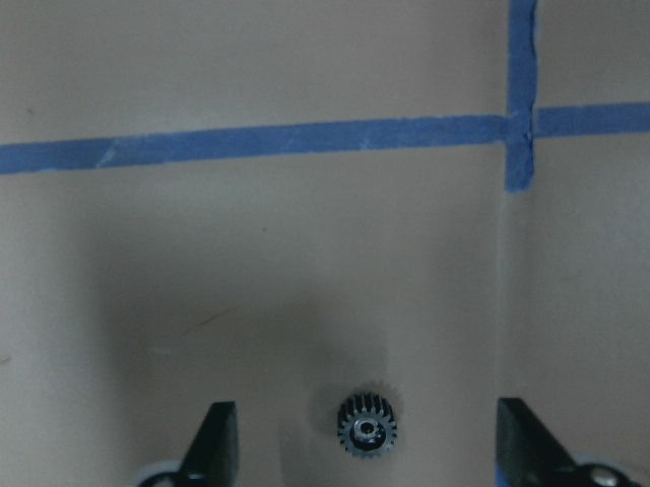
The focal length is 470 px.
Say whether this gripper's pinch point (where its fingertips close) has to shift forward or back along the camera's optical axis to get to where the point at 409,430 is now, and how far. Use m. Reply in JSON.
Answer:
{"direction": "forward", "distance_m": 0.022}

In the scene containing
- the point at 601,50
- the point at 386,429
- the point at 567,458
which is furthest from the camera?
the point at 386,429

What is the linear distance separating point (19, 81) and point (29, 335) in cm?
9.1

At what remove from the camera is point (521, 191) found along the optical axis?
0.536 feet

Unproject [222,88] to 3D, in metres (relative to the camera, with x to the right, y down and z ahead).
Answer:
(-0.035, -0.052, 0.157)

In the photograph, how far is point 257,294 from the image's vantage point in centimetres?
17.2

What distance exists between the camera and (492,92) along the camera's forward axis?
0.515ft

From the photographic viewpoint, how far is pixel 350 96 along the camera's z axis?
0.16 metres

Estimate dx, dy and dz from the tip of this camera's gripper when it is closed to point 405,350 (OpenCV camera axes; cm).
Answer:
(1.7, -1.8, 1.5)

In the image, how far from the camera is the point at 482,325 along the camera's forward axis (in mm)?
174

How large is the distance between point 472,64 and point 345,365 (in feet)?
0.38

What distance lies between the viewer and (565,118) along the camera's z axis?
0.16 meters

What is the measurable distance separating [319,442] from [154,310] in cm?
8.1

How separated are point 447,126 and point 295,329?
0.295ft

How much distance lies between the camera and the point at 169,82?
15.7cm

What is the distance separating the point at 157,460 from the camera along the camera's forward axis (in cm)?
18.6

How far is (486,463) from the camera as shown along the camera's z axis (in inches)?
4.75

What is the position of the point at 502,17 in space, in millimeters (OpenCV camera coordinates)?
(56, -74, 152)

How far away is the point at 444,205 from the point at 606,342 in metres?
0.08

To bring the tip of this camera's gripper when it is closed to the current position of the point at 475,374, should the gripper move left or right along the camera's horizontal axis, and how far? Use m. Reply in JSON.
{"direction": "right", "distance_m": 0.043}

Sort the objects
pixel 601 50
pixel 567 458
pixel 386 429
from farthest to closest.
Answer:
1. pixel 386 429
2. pixel 601 50
3. pixel 567 458

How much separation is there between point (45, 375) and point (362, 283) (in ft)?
0.41

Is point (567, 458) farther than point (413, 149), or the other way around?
point (413, 149)

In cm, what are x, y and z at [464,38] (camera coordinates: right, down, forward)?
(4.5, -6.8, 15.3)

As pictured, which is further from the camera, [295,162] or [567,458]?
[295,162]

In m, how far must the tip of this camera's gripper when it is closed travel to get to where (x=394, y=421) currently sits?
0.03

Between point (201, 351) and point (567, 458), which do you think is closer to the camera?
point (567, 458)
